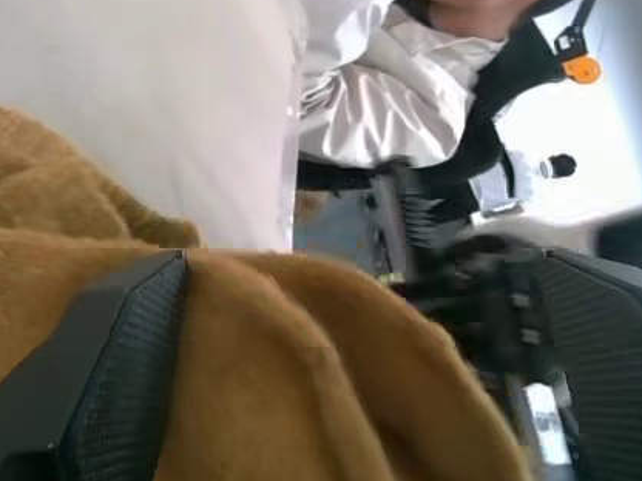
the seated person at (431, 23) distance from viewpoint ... 84.5 cm
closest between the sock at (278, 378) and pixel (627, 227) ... the sock at (278, 378)
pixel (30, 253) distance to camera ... 10.6 cm
